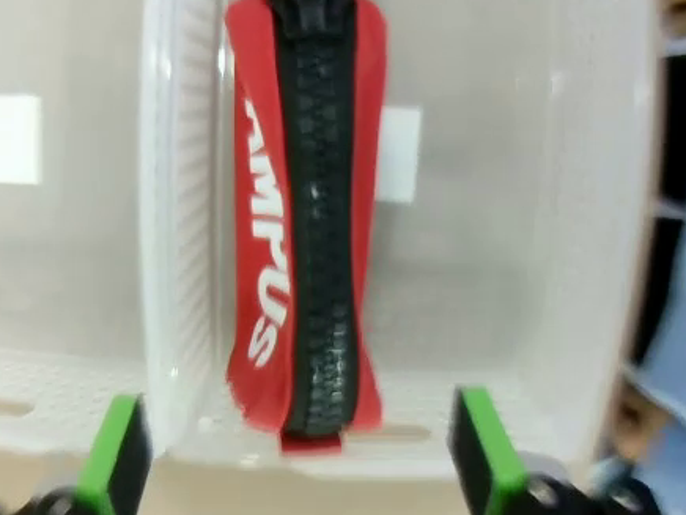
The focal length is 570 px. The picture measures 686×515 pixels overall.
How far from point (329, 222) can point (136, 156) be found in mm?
146

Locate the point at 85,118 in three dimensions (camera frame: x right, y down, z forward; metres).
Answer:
(-0.139, -0.075, 0.283)

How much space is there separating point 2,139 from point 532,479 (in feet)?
1.026

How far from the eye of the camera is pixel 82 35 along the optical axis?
0.271 m

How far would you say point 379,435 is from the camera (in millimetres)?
285

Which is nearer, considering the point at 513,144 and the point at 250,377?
the point at 250,377

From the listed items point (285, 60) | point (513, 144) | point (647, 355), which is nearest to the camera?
point (285, 60)

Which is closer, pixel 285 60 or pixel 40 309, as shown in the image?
pixel 285 60

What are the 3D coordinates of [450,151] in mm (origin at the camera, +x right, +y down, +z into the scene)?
(59, -56, 302)

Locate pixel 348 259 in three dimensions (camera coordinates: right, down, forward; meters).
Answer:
(0.002, 0.001, 0.206)

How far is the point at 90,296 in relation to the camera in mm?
309

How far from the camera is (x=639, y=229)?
0.252 metres

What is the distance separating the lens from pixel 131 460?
0.122 m

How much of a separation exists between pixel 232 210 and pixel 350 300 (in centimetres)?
11.7

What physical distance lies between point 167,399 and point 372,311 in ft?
0.413

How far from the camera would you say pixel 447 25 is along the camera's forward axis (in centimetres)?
28.4

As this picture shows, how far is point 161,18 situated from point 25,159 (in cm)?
14.0

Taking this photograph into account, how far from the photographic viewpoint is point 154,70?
0.686 feet

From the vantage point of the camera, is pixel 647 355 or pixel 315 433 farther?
pixel 647 355

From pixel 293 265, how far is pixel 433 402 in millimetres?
150

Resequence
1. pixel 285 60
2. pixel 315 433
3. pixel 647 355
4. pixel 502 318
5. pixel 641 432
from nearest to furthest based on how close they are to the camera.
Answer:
pixel 285 60 → pixel 315 433 → pixel 502 318 → pixel 647 355 → pixel 641 432

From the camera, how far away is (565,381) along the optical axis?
0.918ft

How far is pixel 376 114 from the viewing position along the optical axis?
220 mm
